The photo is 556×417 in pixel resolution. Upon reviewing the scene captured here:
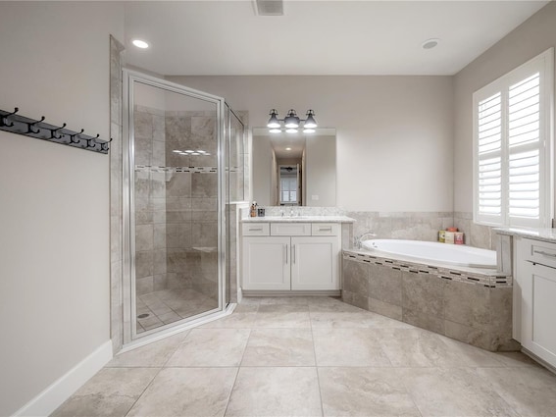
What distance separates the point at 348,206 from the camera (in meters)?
3.45

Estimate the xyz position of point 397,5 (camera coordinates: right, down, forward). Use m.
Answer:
(0.97, -1.65, 2.16)

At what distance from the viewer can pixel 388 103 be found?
3.40 meters

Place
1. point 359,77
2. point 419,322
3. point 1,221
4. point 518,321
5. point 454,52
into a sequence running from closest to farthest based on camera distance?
point 1,221
point 518,321
point 419,322
point 454,52
point 359,77

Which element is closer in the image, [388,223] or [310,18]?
[310,18]

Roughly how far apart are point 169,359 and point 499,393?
2022 millimetres

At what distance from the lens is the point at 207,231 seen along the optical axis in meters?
2.73

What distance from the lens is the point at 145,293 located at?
7.51 ft

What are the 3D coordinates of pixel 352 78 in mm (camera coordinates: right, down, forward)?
(952, -1652, 3397)

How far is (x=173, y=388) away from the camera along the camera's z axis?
5.11 feet

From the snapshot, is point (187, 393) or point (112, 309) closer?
point (187, 393)

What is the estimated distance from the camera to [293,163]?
11.3 feet

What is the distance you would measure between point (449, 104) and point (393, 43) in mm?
1281

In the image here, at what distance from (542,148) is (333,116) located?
6.71 ft

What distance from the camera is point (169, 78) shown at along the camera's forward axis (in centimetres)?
342

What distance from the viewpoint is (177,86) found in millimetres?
2274

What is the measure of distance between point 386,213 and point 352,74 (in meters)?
1.82

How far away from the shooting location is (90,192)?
5.48 ft

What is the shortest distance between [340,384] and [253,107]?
3.05m

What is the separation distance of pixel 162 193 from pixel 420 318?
2631mm

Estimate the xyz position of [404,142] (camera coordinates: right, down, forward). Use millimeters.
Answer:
(1623, -843, 3409)

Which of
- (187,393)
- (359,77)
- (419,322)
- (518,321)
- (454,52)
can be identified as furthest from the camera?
(359,77)

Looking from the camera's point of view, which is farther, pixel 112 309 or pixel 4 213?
pixel 112 309
